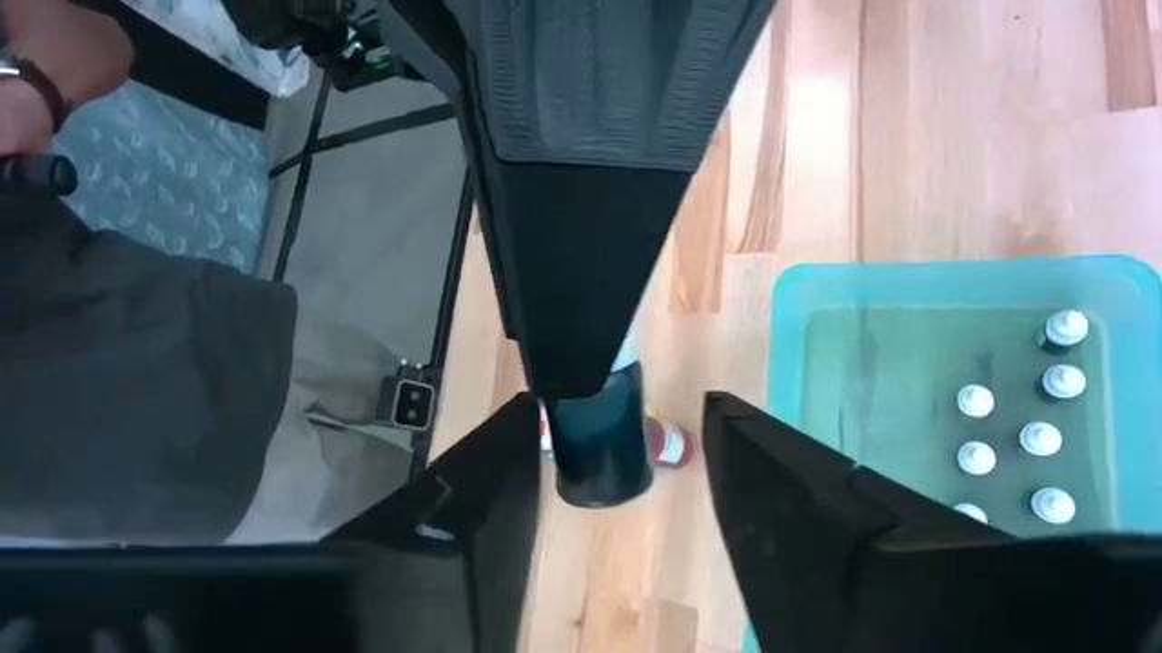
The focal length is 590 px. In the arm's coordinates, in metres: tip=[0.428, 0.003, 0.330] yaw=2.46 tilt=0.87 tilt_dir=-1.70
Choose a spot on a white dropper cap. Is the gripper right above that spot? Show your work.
White dropper cap: pixel (974, 454)
Where the gripper would land: (634, 422)
Error right in the image: about 0.062 m
Error up in the image: about 0.023 m (measured parallel to the ground, though from here the point appears below the landing spot)
Image right, in the arm's axes = (cos(yaw), sin(yaw)) = (cos(2.46), sin(2.46)) = (-0.777, 0.630)
Image up, in the arm's axes = (-sin(yaw), cos(yaw)) = (-0.630, -0.777)
Move = error right * image right + error up * image up = 0.062 * (-0.777, 0.630) + 0.023 * (-0.630, -0.777) = (-0.063, 0.021) m
Target = tip + move = (0.428, 0.003) + (-0.063, 0.021) = (0.365, 0.024) m
Length of the move = sqrt((-0.063)^2 + 0.021^2) = 0.066 m
Lined up (within 0.02 m)? 0.066 >= 0.02, so no
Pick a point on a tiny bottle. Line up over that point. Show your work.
Tiny bottle: pixel (1066, 325)
Where the gripper would land: (634, 422)
Error right in the image: about 0.117 m
Error up in the image: about 0.089 m
Image right, in the arm's axes = (cos(yaw), sin(yaw)) = (cos(2.46), sin(2.46)) = (-0.777, 0.630)
Image up, in the arm's axes = (-sin(yaw), cos(yaw)) = (-0.630, -0.777)
Move = error right * image right + error up * image up = 0.117 * (-0.777, 0.630) + 0.089 * (-0.630, -0.777) = (-0.147, 0.005) m
Target = tip + move = (0.428, 0.003) + (-0.147, 0.005) = (0.281, 0.008) m
Length of the move = sqrt((-0.147)^2 + 0.005^2) = 0.147 m
Lined up before moving (within 0.02 m)? 0.147 >= 0.02, so no
